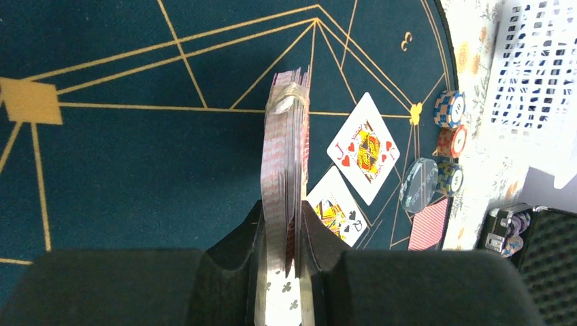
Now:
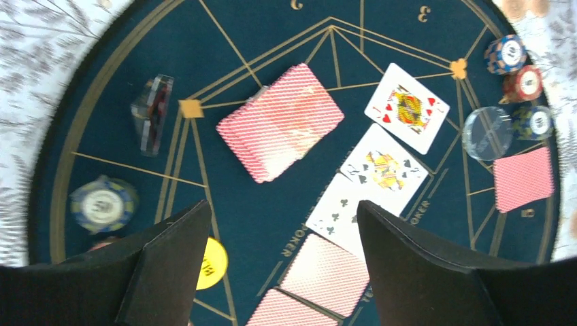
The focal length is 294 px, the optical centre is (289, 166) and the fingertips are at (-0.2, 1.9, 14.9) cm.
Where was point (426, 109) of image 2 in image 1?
[382, 153]
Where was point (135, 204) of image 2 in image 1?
out of view
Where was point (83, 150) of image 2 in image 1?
out of view
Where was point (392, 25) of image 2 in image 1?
[377, 44]
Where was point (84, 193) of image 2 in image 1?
out of view
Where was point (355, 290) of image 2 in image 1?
out of view
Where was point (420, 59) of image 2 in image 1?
[390, 94]
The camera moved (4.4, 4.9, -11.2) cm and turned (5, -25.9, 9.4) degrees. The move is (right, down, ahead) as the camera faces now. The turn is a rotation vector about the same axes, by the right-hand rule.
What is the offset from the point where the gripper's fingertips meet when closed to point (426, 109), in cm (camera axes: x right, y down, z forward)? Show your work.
In image 1: (382, 153)
Lens distortion: small
Corrected for the turn = (382, 153) rotated by (-5, 25.9, -9.4) degrees = (564, 146)
Shift in x = 564 − 426 = 138 px
Pixels from centre = 564 − 289 = 275 px
Depth = (focal length × move right − pixels from centre × move ahead) / shift = (294 × 4.4 − 275 × (-11.2)) / 138 = (1293.6 − (-3080)) / 138 = 4373.6 / 138 = 31.7 cm
Right of the camera = (x − centre x) × depth / focal length = (426 − 289) × 31.7 / 294 = 14.8 cm
Down from the camera = (y − centre y) × depth / focal length = (109 − 166) × 31.7 / 294 = -6.1 cm
Offset = (right, down, depth) − fingertips = (14.8, -6.1, 31.7) − (-0.2, 1.9, 14.9) = (15.0, -8.0, 16.8) cm
If I closed now, would that point be between the fingertips? no
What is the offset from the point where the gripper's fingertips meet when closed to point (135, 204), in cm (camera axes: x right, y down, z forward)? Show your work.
In image 1: out of view, so can't triangulate
Estimated depth ≈ 24.3 cm
Right of the camera ≈ -12.9 cm
Down from the camera ≈ 3.2 cm
Offset = (right, down, depth) − fingertips = (-12.9, 3.2, 24.3) − (-0.2, 1.9, 14.9) = (-12.7, 1.3, 9.4) cm
If I closed now, would that point be between the fingertips? no
